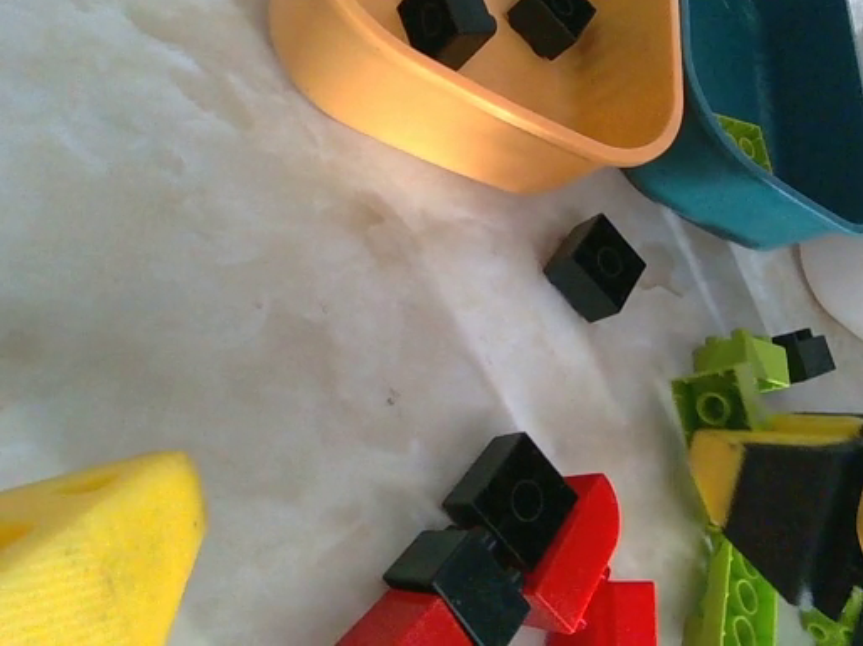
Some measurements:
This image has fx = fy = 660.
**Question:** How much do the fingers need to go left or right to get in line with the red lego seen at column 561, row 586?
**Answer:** Right: 1.0 cm

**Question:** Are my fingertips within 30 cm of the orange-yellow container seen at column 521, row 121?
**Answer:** Yes

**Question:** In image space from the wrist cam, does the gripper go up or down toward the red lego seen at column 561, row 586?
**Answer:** Down

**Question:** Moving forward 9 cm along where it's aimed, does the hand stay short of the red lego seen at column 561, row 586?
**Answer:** No

